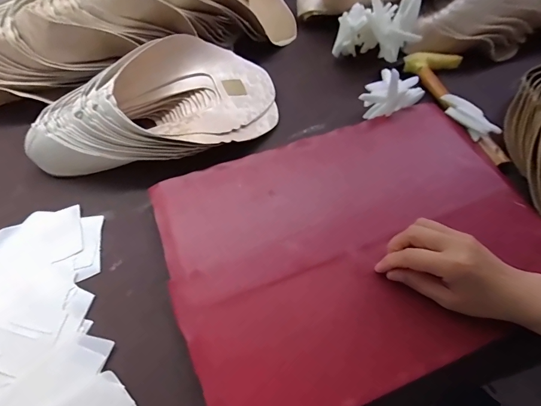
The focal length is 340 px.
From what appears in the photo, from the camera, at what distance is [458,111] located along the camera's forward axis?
1.530 ft

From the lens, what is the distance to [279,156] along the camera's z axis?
445 mm

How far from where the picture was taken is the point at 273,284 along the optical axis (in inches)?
13.87

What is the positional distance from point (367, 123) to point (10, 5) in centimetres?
51.4

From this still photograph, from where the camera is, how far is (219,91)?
48.9cm

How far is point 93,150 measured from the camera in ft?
1.33

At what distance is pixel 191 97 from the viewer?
0.49 metres

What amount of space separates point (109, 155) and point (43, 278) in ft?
0.50

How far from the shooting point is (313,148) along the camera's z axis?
450 millimetres

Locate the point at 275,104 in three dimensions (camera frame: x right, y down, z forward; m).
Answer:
(0.008, -0.148, 0.511)

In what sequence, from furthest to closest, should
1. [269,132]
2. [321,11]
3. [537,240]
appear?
[321,11] → [269,132] → [537,240]

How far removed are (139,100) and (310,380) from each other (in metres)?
0.41

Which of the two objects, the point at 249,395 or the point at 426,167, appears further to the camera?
the point at 426,167

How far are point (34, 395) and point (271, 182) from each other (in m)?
0.32

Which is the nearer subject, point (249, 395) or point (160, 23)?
point (249, 395)

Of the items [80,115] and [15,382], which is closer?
[15,382]

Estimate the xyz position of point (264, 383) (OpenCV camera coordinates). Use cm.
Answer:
(-0.5, 16.1, 30.3)

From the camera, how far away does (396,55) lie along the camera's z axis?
0.52 metres

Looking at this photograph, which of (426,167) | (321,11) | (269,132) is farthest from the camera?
(321,11)

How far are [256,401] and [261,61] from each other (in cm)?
52.6

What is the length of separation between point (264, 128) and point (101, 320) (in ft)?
1.03

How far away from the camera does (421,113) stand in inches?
19.30

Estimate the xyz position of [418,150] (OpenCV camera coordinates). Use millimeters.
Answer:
(200, -71, 460)
